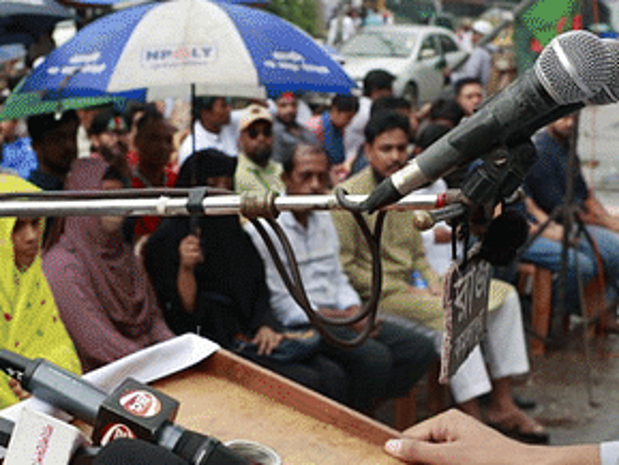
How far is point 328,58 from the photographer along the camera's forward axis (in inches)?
280

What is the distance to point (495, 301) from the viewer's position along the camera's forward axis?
267 inches

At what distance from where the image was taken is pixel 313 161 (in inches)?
260

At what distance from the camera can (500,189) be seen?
60.0 inches

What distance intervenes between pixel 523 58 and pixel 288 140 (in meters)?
1.92

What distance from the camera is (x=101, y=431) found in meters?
1.83

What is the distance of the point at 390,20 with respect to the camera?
33.9m

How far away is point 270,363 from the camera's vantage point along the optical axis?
5741 mm

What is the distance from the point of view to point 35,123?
21.7 ft

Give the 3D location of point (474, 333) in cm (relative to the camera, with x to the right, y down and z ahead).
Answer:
(23, 14, 174)

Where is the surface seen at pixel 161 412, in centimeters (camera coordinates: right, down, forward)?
(-22, 26, 183)

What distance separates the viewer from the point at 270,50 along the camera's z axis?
260 inches

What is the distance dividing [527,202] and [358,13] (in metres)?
24.6

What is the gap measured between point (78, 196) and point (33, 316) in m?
3.04

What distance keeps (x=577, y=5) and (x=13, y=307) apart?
406 centimetres

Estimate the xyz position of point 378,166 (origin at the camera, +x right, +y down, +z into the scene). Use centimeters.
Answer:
(38, -37, 709)

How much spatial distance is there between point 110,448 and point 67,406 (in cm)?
24

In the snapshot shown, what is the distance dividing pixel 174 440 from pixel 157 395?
131mm
